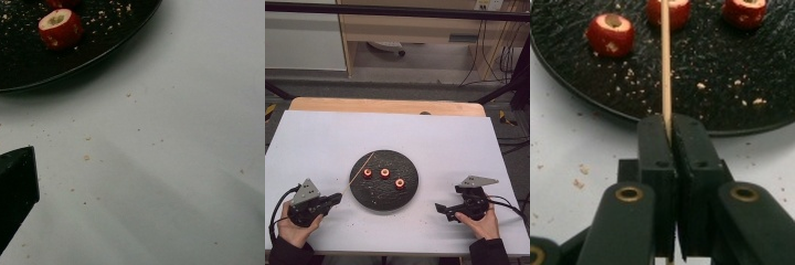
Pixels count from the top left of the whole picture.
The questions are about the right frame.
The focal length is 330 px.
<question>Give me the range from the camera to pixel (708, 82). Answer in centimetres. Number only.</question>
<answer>20</answer>
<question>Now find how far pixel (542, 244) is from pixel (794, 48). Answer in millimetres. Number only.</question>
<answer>220</answer>
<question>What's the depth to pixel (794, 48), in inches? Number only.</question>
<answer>9</answer>
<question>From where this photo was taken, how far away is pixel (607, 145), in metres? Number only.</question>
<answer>0.18</answer>
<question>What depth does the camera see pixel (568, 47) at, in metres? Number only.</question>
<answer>0.20</answer>
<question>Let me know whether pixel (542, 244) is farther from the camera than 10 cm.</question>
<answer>No.</answer>
